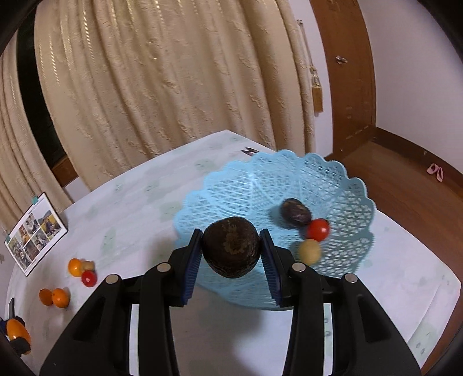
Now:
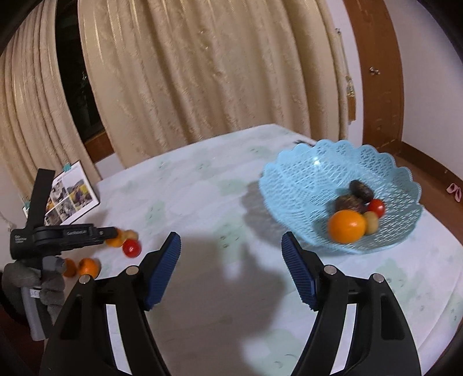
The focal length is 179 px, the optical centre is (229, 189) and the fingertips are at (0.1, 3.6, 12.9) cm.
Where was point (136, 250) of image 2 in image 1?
[92, 280]
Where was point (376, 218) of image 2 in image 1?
[315, 247]
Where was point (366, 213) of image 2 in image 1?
[304, 240]
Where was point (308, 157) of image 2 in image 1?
[242, 175]
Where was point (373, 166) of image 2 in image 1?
[320, 177]
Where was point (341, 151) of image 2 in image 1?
[282, 163]
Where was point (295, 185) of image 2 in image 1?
[226, 210]
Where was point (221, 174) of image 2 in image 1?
[165, 196]
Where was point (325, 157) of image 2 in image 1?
[263, 172]
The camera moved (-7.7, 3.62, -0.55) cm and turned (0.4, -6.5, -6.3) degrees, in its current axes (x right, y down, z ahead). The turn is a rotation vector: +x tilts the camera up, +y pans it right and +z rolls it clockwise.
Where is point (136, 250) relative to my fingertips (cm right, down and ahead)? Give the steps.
Same point in image 1: (92, 280)
Lens distortion: too large to triangulate
Depth ≈ 22.4 cm
Right of the camera ≈ -13.6 cm
Down from the camera ≈ 8.9 cm
From the fingertips = (right, down, depth) − fingertips = (-13.6, 8.9, 22.4) − (0.1, 3.6, 12.9) = (-13.7, 5.3, 9.5) cm
If I closed now, would that point be between the fingertips? no
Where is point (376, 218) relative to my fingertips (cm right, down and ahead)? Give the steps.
Same point in image 1: (315, 247)
Lens distortion: noticeable, but triangulation still works here
With the camera's turn undone = (315, 247) rotated by (-0.4, 6.5, 6.3) degrees = (334, 263)
Disparity in y = 263 − 218 = 45 px
Pixels from centre = 263 − 189 = 74 px
Depth = (focal length × move down − pixels from centre × move ahead) / disparity = (179 × 3.62 − 74 × (-0.55)) / 45 = (647.98 − (-40.7)) / 45 = 688.68 / 45 = 15.3 cm
Right of the camera ≈ 17.1 cm
Down from the camera ≈ 3.4 cm
From the fingertips = (right, down, depth) − fingertips = (17.1, 3.4, 15.3) − (0.1, 3.6, 12.9) = (17.0, -0.2, 2.4) cm
If I closed now, would that point be between the fingertips? no
